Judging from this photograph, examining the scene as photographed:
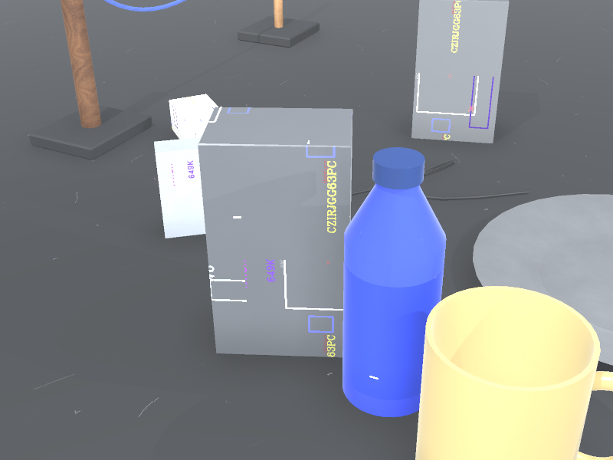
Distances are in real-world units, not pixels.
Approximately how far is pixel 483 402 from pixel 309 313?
181 millimetres

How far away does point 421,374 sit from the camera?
512mm

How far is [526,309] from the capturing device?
0.468m

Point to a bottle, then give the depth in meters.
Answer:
(390, 287), 0.471 meters

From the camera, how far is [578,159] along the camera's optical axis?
2.817 ft

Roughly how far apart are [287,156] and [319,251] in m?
0.072

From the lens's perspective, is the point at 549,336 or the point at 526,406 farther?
the point at 549,336

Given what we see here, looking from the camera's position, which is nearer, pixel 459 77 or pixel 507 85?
pixel 459 77

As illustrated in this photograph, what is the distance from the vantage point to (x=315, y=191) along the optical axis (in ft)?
1.668

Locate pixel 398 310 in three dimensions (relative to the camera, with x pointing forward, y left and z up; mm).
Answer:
(479, -55, -48)

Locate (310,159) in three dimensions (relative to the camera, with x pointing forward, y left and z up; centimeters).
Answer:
(49.7, -0.3, 4.4)

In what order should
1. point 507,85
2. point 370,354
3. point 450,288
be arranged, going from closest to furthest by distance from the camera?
point 370,354 < point 450,288 < point 507,85

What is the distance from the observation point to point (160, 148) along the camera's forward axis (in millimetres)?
690

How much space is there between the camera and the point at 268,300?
0.554 meters

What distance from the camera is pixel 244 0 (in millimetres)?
1459

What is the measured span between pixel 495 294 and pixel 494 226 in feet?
0.811

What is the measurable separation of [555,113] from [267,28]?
1.607 feet

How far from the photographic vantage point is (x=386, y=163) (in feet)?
1.497
